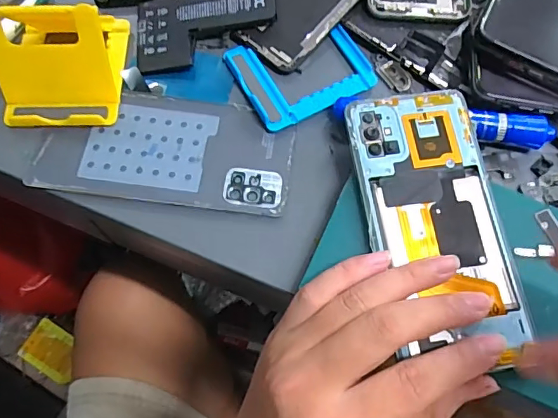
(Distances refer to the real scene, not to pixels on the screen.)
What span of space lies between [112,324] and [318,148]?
28.4 cm

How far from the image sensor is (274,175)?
11.79 inches

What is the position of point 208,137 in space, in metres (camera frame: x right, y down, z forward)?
(-0.044, -0.045, 0.308)

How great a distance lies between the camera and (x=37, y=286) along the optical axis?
0.844m

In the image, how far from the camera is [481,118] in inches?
11.73

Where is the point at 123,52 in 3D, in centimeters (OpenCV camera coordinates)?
(-10.3, -10.4, 32.6)

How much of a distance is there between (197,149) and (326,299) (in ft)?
0.415

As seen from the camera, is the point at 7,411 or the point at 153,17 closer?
the point at 153,17

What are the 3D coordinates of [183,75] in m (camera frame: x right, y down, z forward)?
(-0.063, -0.089, 0.326)

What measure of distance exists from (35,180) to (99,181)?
1.51 inches

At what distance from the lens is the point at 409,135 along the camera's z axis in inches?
11.16

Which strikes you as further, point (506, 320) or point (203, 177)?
point (203, 177)

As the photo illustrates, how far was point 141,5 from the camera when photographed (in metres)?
0.339

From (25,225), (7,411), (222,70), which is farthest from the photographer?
(7,411)

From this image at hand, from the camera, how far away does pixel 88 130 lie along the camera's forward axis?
30.6 centimetres

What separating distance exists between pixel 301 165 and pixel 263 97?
5.2 centimetres

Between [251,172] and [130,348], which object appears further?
[130,348]

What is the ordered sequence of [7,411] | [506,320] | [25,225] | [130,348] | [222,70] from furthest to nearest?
1. [7,411]
2. [25,225]
3. [130,348]
4. [222,70]
5. [506,320]

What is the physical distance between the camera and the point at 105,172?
0.972 ft

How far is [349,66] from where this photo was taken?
1.079 feet

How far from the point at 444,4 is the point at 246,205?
20.1 centimetres

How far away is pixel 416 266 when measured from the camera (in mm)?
244

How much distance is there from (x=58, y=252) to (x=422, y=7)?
75.6 cm
